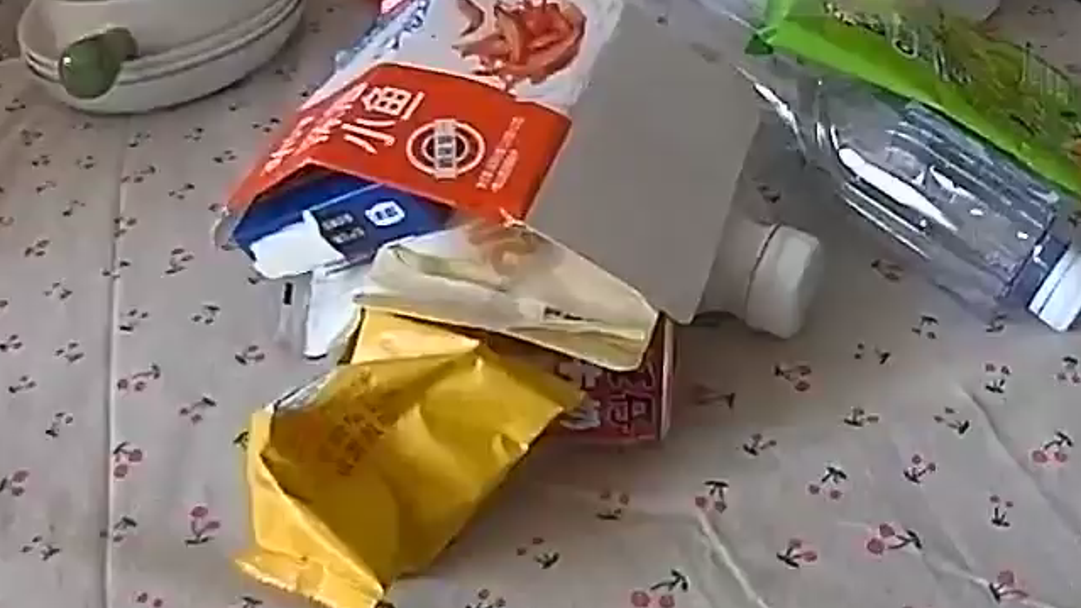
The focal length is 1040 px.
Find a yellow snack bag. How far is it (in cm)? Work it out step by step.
Position in the image: (391, 456)
Endpoints: (260, 580), (481, 339)
Apparent span = sqrt((481 - 260)^2 + (580 - 339)^2) = 327 px
True span: about 9.6 cm
Depth = focal length * true span / apparent span = 1040 * 9.6 / 327 = 30.5 cm
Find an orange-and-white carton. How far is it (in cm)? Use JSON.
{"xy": [477, 126], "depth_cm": 32.6}
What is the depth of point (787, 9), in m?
0.378
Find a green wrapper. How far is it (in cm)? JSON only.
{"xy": [931, 61], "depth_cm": 38.5}
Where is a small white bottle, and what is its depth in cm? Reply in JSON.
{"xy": [767, 271], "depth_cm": 36.5}
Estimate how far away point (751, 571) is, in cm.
31.5
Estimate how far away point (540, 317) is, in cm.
31.8
